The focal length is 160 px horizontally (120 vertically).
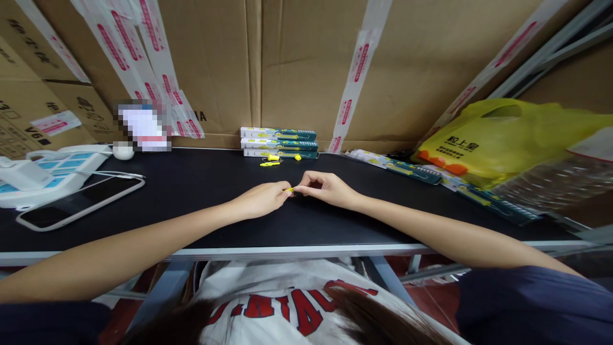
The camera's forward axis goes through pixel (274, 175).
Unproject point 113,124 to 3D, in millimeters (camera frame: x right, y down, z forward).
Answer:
(-433, -183, 420)

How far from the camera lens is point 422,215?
23.7 centimetres

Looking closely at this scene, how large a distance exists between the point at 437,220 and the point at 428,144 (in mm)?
376

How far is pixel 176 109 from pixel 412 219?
23.21 inches

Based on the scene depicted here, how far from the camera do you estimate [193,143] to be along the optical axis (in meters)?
0.48

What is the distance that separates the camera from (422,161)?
1.607 ft

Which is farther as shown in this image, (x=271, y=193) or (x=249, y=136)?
(x=249, y=136)

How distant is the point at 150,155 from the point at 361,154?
0.63 metres

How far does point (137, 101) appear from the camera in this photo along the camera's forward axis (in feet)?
1.24

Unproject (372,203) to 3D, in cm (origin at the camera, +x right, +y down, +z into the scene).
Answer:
(15.9, 5.8, 25.4)

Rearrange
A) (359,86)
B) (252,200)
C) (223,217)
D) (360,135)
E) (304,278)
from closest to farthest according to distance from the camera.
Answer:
(223,217)
(252,200)
(304,278)
(359,86)
(360,135)

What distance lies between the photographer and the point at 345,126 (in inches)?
18.60

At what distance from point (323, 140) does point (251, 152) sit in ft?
0.79

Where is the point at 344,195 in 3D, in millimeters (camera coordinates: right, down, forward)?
(115, 43, 260)

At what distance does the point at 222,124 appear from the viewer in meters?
0.45

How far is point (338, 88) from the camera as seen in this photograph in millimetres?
390

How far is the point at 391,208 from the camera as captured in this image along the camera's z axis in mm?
247

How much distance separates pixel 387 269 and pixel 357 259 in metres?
0.08

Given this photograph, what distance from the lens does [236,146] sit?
50.1 cm

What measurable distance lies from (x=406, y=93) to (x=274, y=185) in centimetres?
48.0

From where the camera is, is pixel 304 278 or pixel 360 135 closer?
pixel 304 278

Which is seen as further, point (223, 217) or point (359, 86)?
point (359, 86)

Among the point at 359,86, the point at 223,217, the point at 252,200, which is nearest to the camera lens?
the point at 223,217
